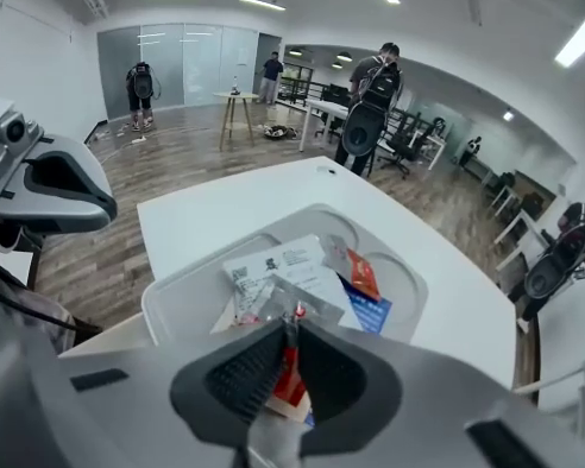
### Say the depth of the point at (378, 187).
approximately 225 cm

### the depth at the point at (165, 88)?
approximately 314 cm

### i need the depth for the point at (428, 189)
approximately 264 cm

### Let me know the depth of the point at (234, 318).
approximately 12 cm

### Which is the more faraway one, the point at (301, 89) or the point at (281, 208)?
the point at (301, 89)

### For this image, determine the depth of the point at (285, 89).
approximately 466 cm

